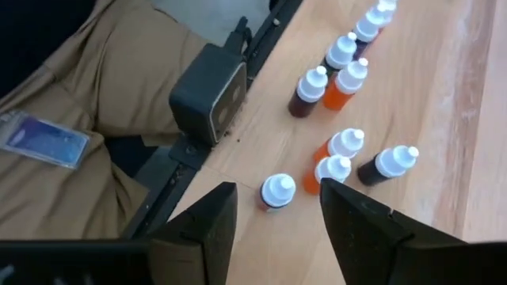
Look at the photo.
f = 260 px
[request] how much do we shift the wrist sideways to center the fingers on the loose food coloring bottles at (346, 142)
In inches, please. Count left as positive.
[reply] -1.7
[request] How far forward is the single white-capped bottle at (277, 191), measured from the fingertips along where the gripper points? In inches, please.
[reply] 0.8
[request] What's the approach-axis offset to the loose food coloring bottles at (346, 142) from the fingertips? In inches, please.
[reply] 1.7
